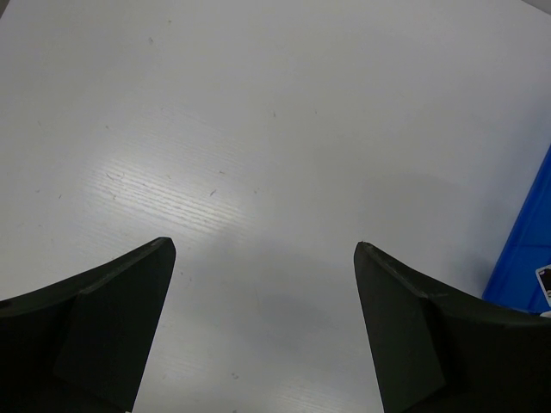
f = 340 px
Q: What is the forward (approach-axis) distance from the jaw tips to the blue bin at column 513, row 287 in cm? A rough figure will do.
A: 11 cm
